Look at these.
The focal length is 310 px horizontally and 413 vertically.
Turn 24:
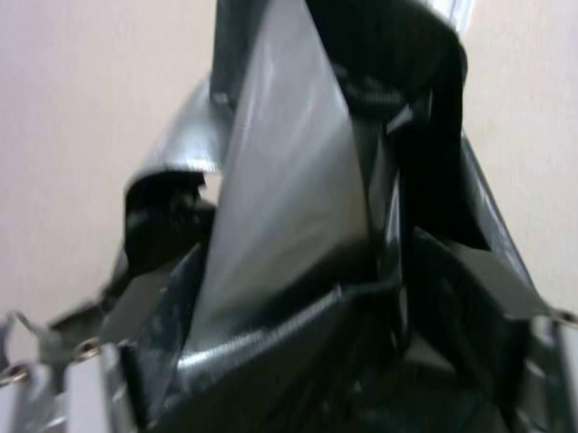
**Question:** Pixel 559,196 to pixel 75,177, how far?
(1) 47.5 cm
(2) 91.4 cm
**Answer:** 1

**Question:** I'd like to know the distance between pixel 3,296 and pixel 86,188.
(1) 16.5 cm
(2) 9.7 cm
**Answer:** 1

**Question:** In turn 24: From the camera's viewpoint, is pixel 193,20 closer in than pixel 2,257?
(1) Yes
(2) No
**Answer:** 1

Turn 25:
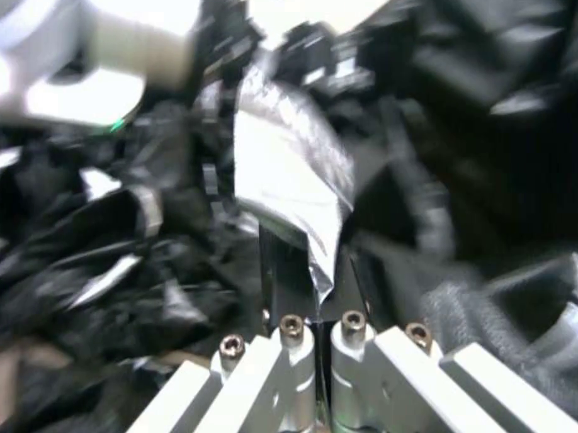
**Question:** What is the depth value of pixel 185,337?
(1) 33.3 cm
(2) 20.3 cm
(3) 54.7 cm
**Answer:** 3

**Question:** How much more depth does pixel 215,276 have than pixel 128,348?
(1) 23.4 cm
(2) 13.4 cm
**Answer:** 2

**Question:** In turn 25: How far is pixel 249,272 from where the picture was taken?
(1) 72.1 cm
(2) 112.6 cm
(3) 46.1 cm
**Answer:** 1

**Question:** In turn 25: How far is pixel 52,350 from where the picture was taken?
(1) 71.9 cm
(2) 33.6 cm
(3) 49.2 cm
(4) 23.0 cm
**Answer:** 3

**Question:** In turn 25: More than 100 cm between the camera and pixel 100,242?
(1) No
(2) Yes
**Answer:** 1

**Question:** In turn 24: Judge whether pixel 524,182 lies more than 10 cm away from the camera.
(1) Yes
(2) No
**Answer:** 1

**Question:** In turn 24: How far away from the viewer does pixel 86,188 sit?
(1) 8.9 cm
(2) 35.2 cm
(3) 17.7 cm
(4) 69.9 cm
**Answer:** 2

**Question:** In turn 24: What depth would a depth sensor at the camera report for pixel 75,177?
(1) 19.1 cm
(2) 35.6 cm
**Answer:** 2

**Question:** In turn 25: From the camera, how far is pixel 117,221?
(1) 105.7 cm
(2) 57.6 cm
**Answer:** 2

